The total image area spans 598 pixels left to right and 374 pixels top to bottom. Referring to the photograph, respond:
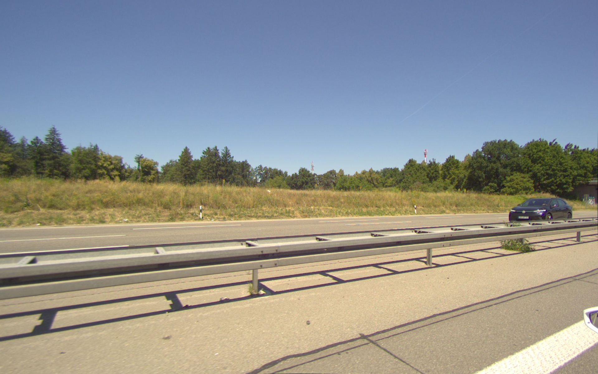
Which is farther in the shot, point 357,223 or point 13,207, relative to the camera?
point 13,207

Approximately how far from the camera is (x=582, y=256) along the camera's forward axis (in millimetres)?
7370

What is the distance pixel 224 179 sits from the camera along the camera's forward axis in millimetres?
28867

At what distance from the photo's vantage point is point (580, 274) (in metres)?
5.78

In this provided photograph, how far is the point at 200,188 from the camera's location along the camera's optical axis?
26.8 m

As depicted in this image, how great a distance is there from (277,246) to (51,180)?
82.5 ft

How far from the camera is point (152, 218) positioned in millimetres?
22012

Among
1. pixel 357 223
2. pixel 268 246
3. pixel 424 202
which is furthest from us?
pixel 424 202

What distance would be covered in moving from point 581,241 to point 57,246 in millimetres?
16201

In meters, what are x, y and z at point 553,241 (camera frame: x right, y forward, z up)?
(8.26, 10.02, -1.63)

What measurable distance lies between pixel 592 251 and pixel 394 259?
5781 millimetres

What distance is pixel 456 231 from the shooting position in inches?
254

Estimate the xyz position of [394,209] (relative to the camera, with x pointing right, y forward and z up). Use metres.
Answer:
(10.69, 35.24, -2.28)

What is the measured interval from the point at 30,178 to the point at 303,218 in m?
19.9

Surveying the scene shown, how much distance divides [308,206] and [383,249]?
24.7m

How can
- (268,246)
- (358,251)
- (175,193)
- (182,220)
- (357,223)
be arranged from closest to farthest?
(268,246), (358,251), (357,223), (182,220), (175,193)

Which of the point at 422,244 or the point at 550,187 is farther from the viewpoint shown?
the point at 550,187

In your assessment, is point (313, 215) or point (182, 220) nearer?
point (182, 220)

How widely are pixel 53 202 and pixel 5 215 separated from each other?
8.04 ft

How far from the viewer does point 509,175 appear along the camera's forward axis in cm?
7437

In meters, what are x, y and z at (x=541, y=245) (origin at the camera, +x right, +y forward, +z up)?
(7.09, 9.04, -1.58)

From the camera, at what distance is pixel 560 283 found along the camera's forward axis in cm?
514

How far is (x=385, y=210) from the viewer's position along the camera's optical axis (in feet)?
113
